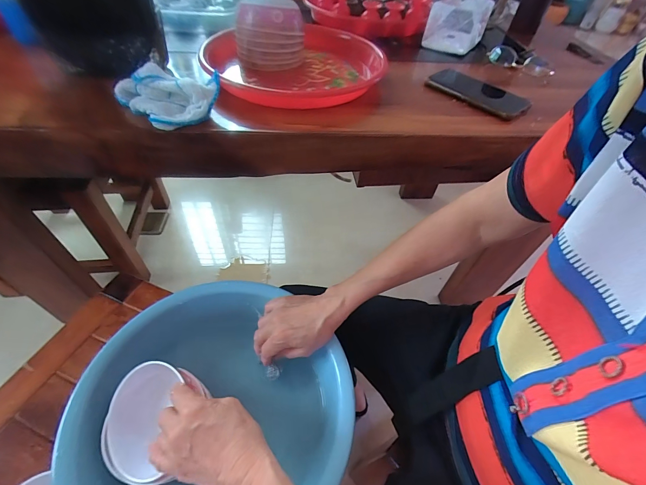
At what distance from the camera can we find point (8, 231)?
665 mm

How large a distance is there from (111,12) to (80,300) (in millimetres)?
776

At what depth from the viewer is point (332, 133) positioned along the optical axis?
411 millimetres

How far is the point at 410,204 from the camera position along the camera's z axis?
1.46 meters

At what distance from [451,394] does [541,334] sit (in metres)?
0.13

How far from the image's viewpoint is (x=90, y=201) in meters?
0.80

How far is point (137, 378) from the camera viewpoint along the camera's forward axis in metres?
0.39

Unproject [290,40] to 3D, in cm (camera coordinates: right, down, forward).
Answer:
(-5.3, -33.2, 51.1)

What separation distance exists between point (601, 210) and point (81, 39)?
62.0 centimetres

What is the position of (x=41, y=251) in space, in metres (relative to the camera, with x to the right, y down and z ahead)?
(-0.662, 0.022, 0.728)

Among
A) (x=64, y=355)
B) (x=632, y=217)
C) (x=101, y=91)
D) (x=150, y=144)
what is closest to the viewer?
(x=632, y=217)

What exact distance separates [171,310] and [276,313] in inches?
6.08

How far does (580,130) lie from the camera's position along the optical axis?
255mm

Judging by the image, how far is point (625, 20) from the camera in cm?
157.6

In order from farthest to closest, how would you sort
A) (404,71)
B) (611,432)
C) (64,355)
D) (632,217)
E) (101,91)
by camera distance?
(404,71), (64,355), (101,91), (632,217), (611,432)

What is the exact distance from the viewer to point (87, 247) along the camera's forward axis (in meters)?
1.03

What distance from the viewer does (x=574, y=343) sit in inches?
9.13

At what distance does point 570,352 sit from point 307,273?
0.98 meters

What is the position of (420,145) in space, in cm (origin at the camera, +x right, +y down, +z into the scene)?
(13.8, -13.7, 43.8)

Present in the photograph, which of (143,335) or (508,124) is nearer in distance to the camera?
(143,335)

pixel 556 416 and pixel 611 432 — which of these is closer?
pixel 611 432

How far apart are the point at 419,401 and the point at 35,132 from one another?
1.879ft

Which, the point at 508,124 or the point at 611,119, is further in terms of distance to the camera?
the point at 508,124
